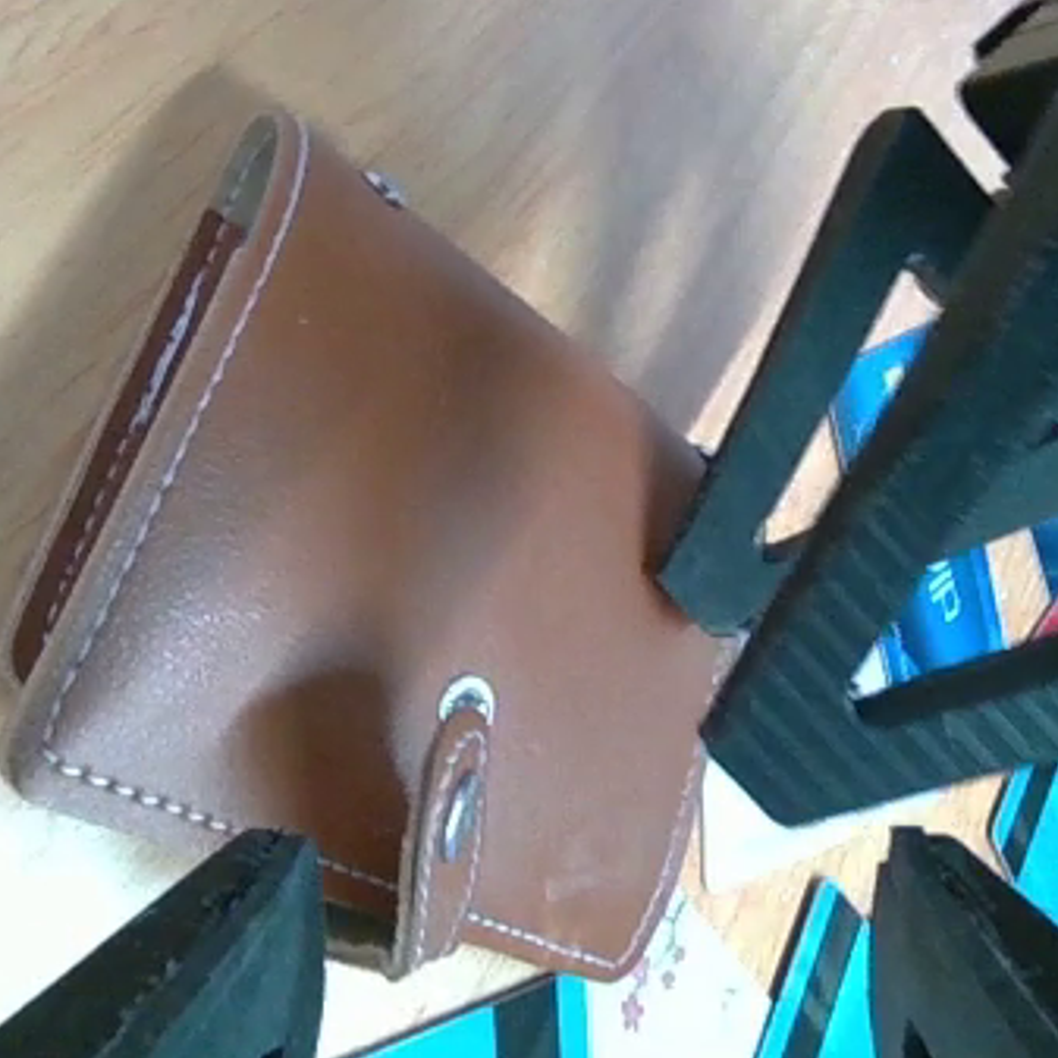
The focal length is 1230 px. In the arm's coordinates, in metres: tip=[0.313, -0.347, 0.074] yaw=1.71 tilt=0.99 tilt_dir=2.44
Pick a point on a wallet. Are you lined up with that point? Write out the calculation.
Wallet: at (343, 607)
Going straight down, the gripper lands at: (598, 900)
Gap right in the picture ~ 0.009 m (measured in the arm's xy plane; from this camera angle, the point appears left of the landing spot)
Gap up in the picture ~ 0.023 m
Picture right, in the arm's axes = (cos(yaw), sin(yaw)) = (cos(1.71), sin(1.71)) = (-0.139, 0.990)
Picture up, in the arm's axes = (-sin(yaw), cos(yaw)) = (-0.990, -0.139)
Move = gap right * picture right + gap up * picture up = 0.009 * (-0.139, 0.990) + 0.023 * (-0.990, -0.139) = (-0.024, 0.006) m
Target = tip + move = (0.313, -0.347) + (-0.024, 0.006) = (0.289, -0.341) m
Length of the move = sqrt((-0.024)**2 + 0.006**2) = 0.025 m
Lined up (within 0.02 m)? 0.025 >= 0.02, so no
